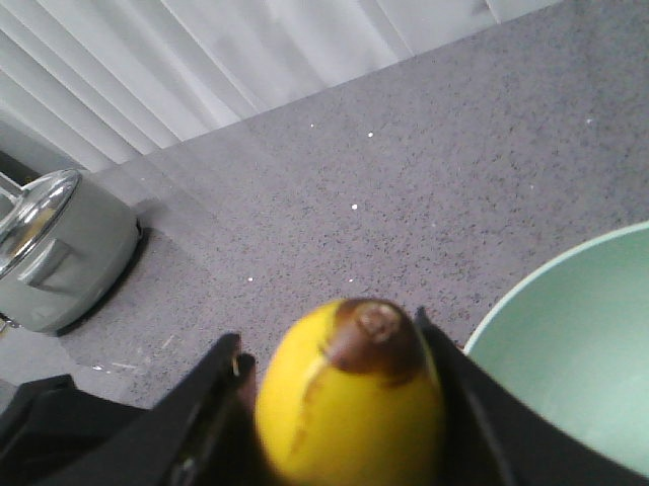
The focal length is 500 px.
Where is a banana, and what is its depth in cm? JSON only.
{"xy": [350, 402], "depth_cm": 7.4}
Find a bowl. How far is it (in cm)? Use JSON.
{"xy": [564, 339], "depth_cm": 25.4}
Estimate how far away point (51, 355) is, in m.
0.773
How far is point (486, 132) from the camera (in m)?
0.487
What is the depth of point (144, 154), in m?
1.150
